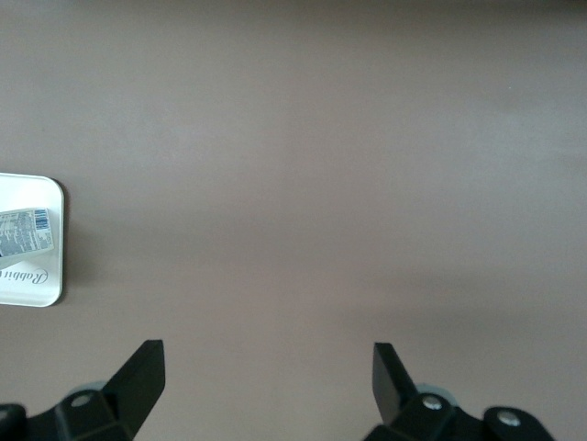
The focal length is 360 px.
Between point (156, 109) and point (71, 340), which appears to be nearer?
point (156, 109)

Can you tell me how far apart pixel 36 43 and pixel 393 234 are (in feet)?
2.141

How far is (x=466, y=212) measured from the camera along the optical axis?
582mm

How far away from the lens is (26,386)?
618 mm

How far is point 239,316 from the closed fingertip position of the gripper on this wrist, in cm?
45.8

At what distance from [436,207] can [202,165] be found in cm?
38.9

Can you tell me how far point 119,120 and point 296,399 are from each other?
55.5cm

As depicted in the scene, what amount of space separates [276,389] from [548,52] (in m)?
0.708

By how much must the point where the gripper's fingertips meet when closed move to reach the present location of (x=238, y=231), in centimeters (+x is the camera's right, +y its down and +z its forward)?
(-8.3, -4.3, 42.5)

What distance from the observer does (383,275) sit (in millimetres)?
593

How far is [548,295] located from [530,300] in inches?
1.20

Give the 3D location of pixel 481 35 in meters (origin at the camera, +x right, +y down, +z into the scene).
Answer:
(0.293, -0.294, 0.555)

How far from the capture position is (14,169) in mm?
581

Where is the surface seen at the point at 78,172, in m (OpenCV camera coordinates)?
(-0.359, -0.082, 0.581)

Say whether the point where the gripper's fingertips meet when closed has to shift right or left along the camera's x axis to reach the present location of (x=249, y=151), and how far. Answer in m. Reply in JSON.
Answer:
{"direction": "left", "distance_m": 0.063}

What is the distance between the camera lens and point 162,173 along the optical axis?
580 millimetres

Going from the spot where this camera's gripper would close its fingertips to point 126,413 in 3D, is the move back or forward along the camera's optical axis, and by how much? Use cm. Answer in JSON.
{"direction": "back", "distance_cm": 4.7}

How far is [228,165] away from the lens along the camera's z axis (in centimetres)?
57.8

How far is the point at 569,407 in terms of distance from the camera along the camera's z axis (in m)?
0.613

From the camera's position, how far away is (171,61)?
0.563 m

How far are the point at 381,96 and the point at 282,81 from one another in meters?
0.158

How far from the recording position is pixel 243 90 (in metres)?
0.566

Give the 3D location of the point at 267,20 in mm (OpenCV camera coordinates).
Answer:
(-45, -317, 555)

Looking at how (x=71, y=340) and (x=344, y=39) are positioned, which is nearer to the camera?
(x=344, y=39)
